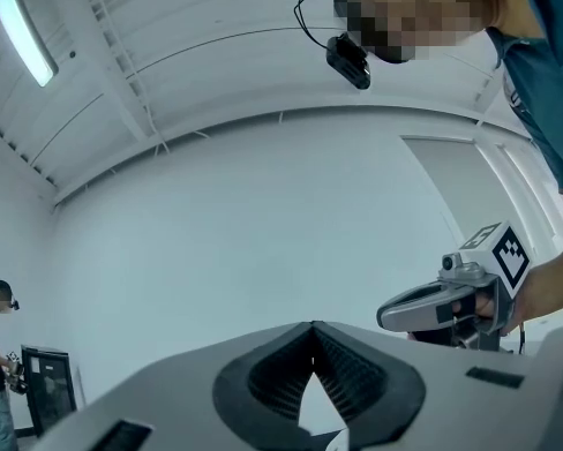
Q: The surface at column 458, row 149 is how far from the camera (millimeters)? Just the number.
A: 1286
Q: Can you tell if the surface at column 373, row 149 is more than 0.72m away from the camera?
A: yes
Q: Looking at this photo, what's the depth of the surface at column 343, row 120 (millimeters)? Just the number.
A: 1292
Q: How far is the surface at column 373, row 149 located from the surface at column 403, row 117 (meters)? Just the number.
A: 0.756
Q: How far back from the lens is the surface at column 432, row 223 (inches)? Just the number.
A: 31.6
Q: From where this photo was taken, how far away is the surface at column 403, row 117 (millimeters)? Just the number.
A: 1309
